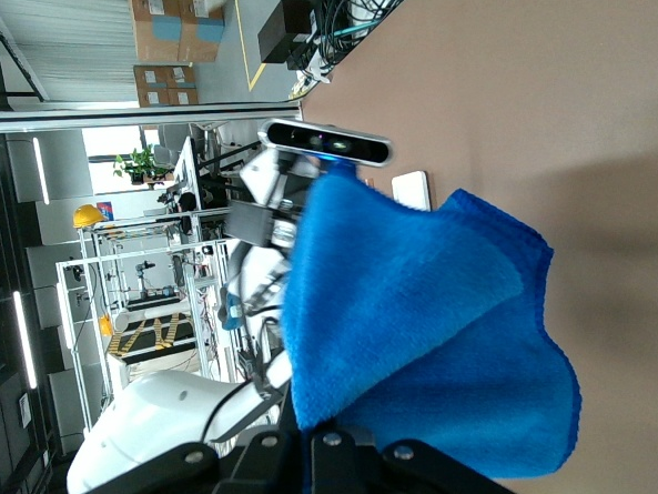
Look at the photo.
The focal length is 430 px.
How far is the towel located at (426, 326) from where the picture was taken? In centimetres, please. 14.8 centimetres
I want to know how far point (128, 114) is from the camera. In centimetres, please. 111.9 centimetres
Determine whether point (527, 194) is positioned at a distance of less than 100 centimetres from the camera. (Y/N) Y
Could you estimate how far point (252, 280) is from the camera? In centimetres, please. 45.4 centimetres
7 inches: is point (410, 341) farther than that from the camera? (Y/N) N
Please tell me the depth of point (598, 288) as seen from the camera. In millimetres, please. 513 millimetres
